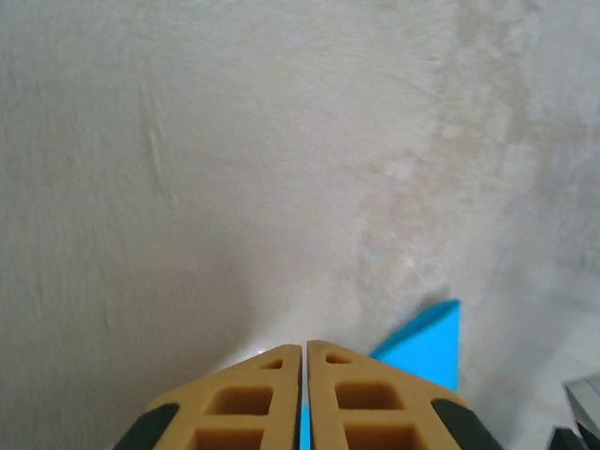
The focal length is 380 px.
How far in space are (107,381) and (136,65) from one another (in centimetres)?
6.4

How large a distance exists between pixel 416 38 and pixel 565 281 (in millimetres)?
239

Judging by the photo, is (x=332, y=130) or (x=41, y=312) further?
(x=332, y=130)

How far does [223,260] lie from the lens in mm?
90

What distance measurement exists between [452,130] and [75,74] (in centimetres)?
12.4

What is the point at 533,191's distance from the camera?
0.664 feet

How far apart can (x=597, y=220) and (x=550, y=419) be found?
0.560 ft

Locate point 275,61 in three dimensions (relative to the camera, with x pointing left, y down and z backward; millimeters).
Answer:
(6, -39, -89)

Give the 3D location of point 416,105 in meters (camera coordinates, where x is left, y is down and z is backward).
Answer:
(-0.039, -0.040, -0.125)

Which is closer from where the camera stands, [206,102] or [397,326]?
[206,102]

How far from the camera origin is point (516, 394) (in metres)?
0.246

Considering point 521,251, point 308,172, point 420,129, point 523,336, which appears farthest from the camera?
point 523,336

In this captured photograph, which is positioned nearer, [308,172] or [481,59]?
[308,172]

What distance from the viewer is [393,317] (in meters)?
0.139

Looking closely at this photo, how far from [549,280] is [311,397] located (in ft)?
0.804

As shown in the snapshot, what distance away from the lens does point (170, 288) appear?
83 millimetres

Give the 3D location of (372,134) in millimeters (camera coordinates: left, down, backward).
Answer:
(-22, -28, -114)

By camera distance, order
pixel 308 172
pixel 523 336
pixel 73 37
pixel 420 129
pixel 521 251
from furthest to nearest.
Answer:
pixel 523 336, pixel 521 251, pixel 420 129, pixel 308 172, pixel 73 37

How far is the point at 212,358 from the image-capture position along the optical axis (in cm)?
9.3

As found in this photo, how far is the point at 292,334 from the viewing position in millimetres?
109

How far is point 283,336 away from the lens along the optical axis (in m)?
0.107

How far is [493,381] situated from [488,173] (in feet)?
0.420

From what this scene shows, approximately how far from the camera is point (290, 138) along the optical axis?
0.314 ft
